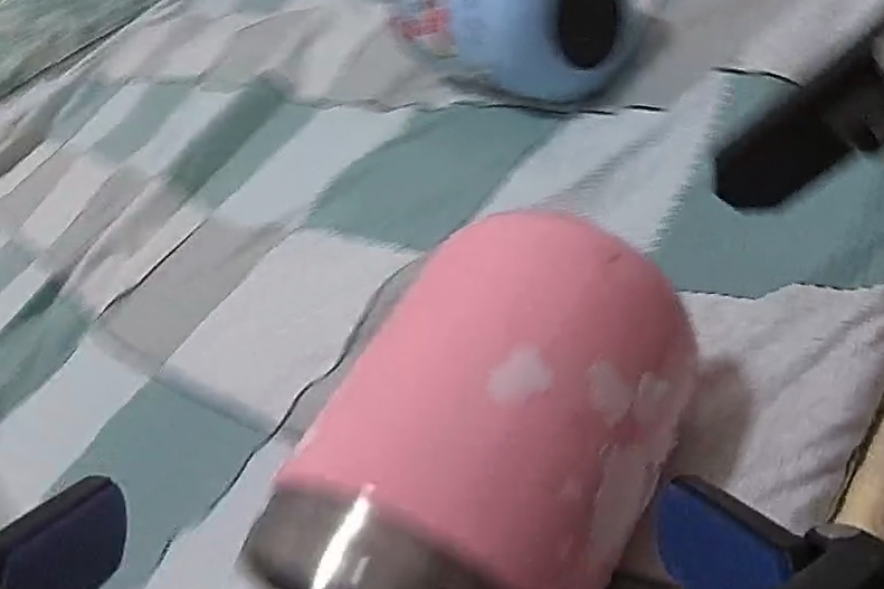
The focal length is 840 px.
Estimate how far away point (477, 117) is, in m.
0.401
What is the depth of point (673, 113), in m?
0.314
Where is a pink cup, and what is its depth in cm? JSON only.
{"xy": [455, 512], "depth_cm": 14.8}
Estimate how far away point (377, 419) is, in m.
0.165
